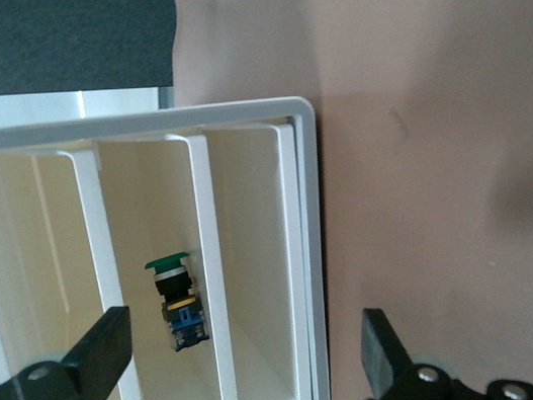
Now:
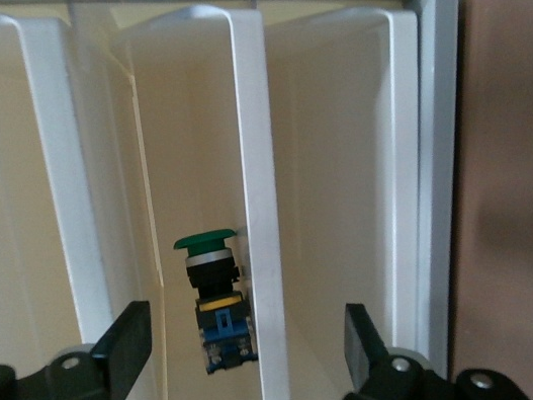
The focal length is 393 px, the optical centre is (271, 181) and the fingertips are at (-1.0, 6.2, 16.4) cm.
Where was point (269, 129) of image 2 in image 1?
[213, 201]
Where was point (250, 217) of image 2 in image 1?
[204, 249]
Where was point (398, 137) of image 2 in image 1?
[287, 193]
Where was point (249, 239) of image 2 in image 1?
[203, 262]
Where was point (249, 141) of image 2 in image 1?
[201, 207]
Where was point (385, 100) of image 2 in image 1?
[278, 173]
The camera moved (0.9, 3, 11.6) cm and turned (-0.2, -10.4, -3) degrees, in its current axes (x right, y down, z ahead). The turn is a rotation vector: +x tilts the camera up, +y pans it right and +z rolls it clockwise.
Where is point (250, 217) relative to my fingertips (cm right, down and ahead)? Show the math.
Match in image 1: (204, 249)
Lens distortion: small
Without the rotation = (204, 249) rotated by (0.2, 10.4, 3) degrees = (273, 245)
Disparity in y = 245 - 217 = 28 px
Pixels from centre = 245 - 181 = 64 px
Depth = (focal length × move down - pixels from centre × move ahead) / disparity = (393 × 3 - 64 × 11.6) / 28 = (1179 - 742.4) / 28 = 436.6 / 28 = 15.6 cm
Right of the camera = (x - centre x) × depth / focal length = (250 - 271) × 15.6 / 393 = -0.8 cm
Down from the camera = (y - centre y) × depth / focal length = (217 - 181) × 15.6 / 393 = 1.4 cm
Offset = (right, down, depth) - fingertips = (-0.8, 1.4, 15.6) - (-1.0, 6.2, 16.4) = (0.2, -4.8, -0.8) cm
Between the fingers? no
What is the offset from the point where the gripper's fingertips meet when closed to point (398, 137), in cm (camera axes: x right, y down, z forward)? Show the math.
Match in image 1: (287, 193)
Lens distortion: small
Without the rotation = (287, 193) rotated by (0.2, 10.4, 3) degrees = (359, 195)
Disparity in y = 195 - 137 = 58 px
Pixels from centre = 195 - 181 = 14 px
Depth = (focal length × move down - pixels from centre × move ahead) / disparity = (393 × 3 - 14 × 11.6) / 58 = (1179 - 162.4) / 58 = 1016.6 / 58 = 17.5 cm
Right of the camera = (x - centre x) × depth / focal length = (398 - 271) × 17.5 / 393 = 5.7 cm
Down from the camera = (y - centre y) × depth / focal length = (137 - 181) × 17.5 / 393 = -2.0 cm
Offset = (right, down, depth) - fingertips = (5.7, -2.0, 17.5) - (-1.0, 6.2, 16.4) = (6.7, -8.2, 1.1) cm
Between the fingers? no
